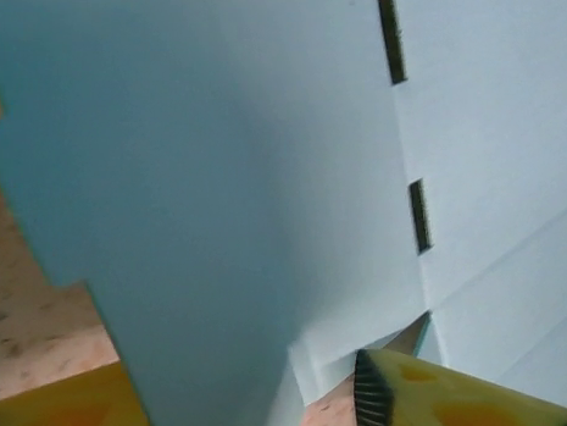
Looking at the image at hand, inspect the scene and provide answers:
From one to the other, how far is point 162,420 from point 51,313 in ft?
0.148

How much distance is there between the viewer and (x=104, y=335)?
107mm

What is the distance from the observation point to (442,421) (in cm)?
7.1

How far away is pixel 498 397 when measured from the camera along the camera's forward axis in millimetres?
71

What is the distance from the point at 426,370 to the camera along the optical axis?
0.080 metres

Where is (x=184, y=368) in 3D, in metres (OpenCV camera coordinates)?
(-0.015, 0.023, 0.071)

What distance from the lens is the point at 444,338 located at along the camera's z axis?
5.33 inches

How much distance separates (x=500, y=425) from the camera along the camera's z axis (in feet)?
0.224

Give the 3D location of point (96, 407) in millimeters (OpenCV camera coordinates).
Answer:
(-27, 28, 69)

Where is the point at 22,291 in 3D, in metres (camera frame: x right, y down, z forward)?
(-0.055, 0.016, 0.098)

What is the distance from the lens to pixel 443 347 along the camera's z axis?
0.446 feet

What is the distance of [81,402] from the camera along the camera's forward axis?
0.069 meters

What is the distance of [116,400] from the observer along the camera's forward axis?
0.069 metres

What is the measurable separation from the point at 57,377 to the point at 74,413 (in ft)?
0.127
